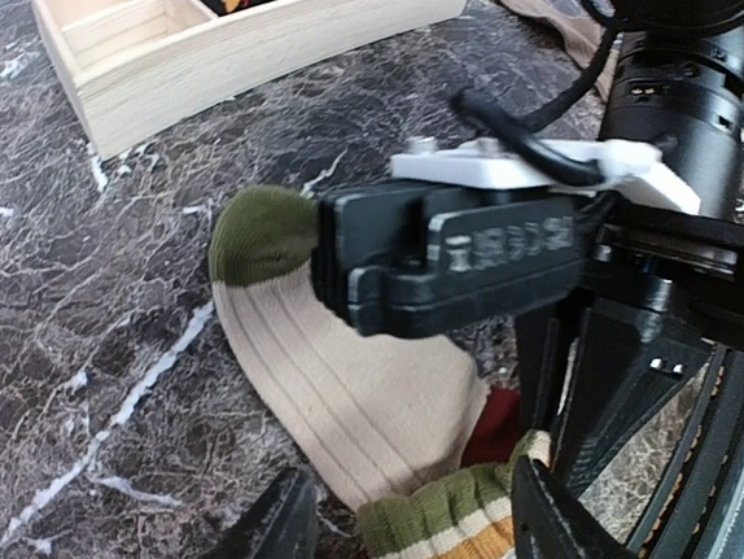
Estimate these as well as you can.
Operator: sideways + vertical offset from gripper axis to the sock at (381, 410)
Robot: left by 1.1 centimeters, down by 3.9 centimeters
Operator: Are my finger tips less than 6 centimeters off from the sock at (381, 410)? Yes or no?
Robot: no
